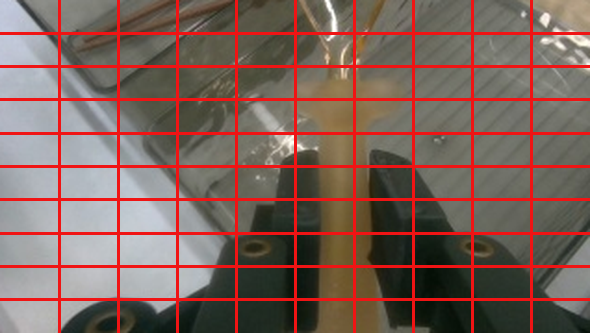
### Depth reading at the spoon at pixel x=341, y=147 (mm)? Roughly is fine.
86 mm

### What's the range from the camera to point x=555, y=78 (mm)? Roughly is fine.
248 mm

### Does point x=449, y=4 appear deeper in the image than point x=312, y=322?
yes

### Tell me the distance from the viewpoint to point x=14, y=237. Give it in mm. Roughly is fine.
251 mm

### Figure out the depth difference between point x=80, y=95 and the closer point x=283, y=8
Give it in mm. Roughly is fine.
67 mm

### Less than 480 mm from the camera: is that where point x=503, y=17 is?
yes

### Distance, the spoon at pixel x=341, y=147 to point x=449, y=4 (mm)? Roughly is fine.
248 mm

